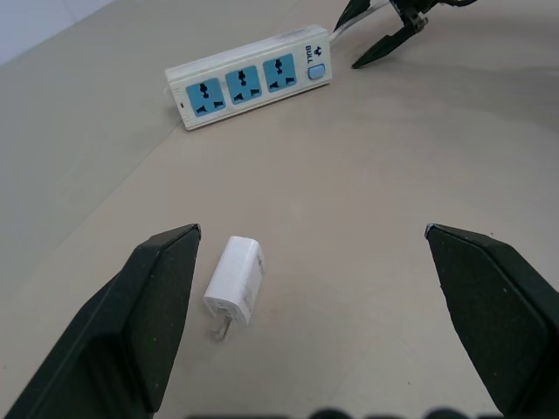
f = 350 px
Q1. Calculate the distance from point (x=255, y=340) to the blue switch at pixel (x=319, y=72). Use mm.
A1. Around 279 millimetres.

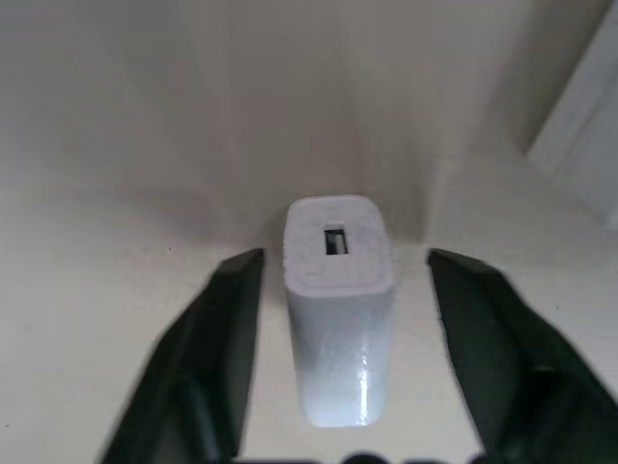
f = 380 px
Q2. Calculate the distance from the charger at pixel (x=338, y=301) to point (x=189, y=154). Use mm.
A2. Around 52 millimetres.

